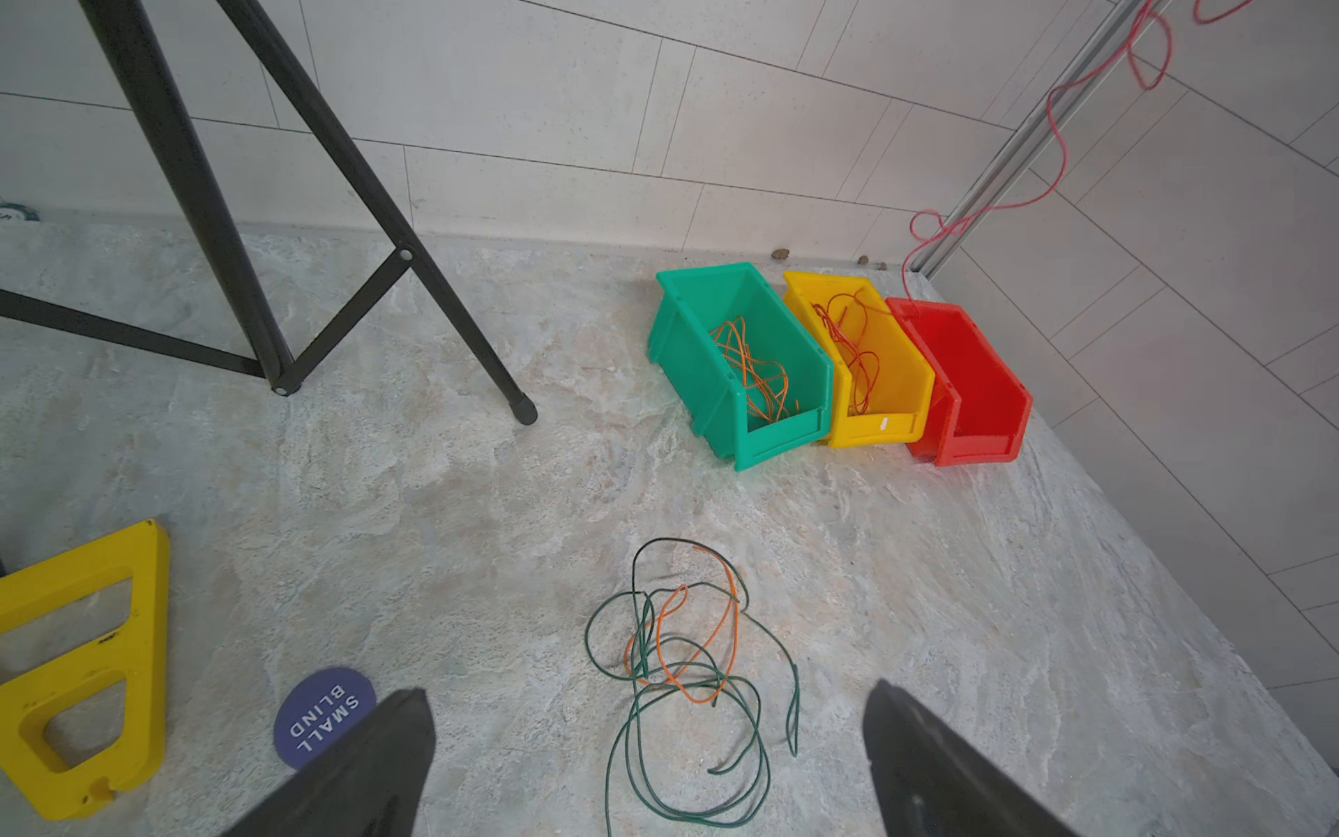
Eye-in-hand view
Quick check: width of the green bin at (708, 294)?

131 millimeters.

